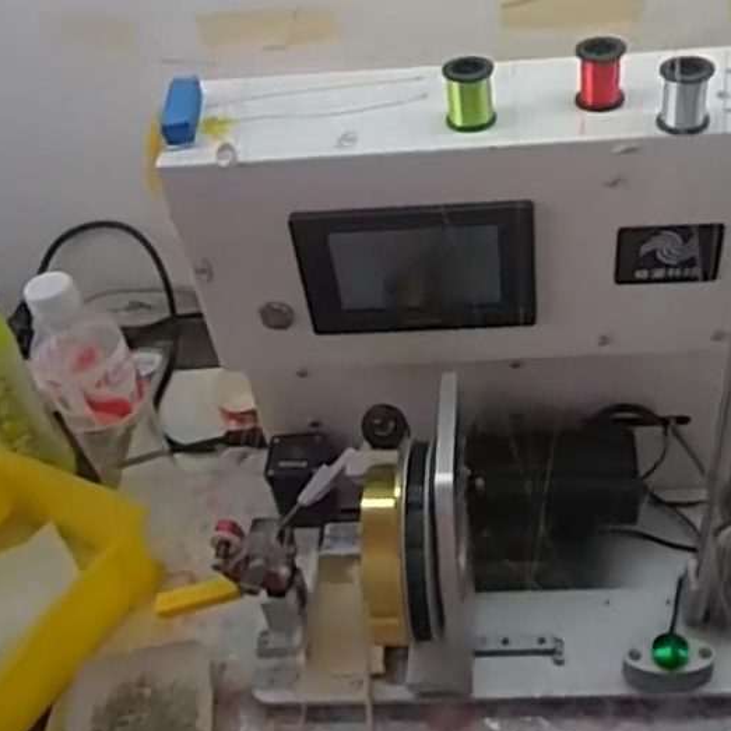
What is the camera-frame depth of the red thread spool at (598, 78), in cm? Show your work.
Edge pixels: (601, 35), (601, 112)
True size across the line of sight ≈ 4.2 cm
Size in the image = 112 - 35 = 77 px
Focal length ≈ 960 px
Depth = focal length * true size / size in the image = 960 * 4.2 / 77 = 52.4 cm
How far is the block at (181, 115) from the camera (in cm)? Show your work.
Edge pixels: (185, 76), (177, 146)
True size across the line of sight ≈ 4.0 cm
Size in the image = sqrt((185 - 177)^2 + (146 - 76)^2) = 70 px
Depth = focal length * true size / size in the image = 960 * 4.0 / 70 = 54.9 cm
